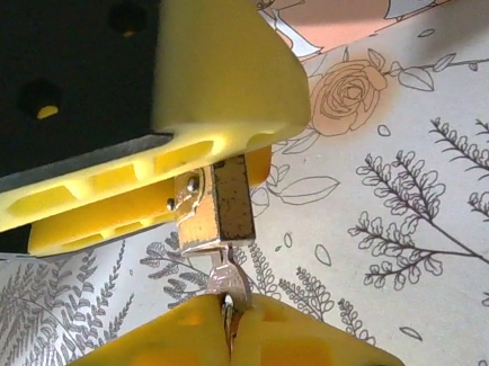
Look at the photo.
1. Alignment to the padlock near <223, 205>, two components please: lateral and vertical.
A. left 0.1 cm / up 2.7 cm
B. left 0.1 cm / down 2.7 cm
A. left 0.1 cm / up 2.7 cm
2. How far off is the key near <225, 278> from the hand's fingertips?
1.0 cm
